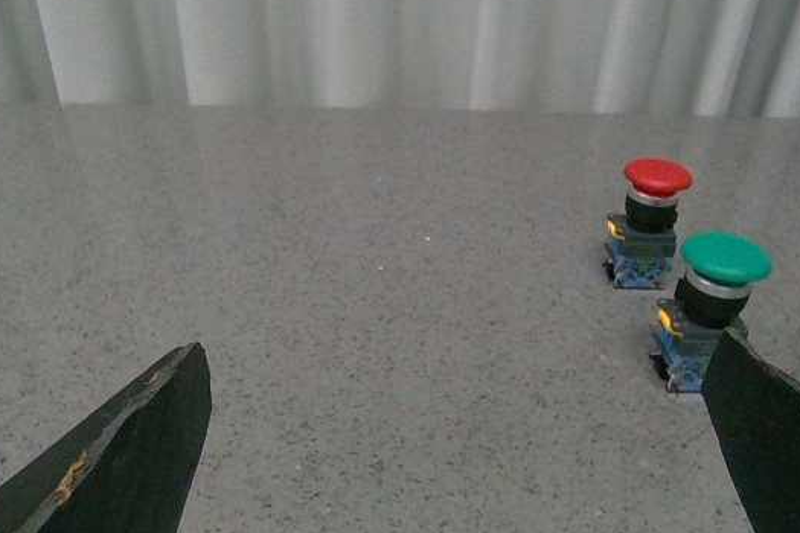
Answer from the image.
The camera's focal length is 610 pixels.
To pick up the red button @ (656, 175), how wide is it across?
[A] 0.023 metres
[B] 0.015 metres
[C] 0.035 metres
[C]

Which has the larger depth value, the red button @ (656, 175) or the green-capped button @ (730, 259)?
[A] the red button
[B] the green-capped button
[A]

